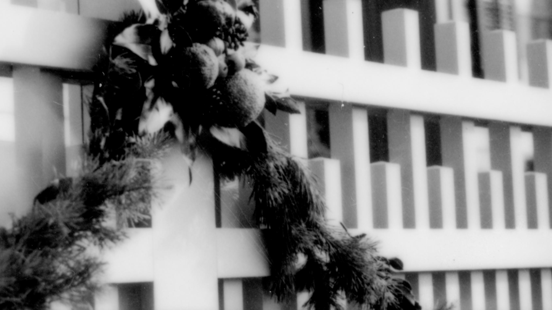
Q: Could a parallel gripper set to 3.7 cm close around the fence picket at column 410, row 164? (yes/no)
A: no
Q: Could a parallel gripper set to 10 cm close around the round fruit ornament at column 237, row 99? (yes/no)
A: yes
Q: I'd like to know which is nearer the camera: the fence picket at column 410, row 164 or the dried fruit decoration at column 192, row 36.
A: dried fruit decoration
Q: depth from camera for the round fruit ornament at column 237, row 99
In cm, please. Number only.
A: 190.3
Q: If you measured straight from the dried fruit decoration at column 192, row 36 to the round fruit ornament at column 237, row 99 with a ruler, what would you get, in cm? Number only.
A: 10.9
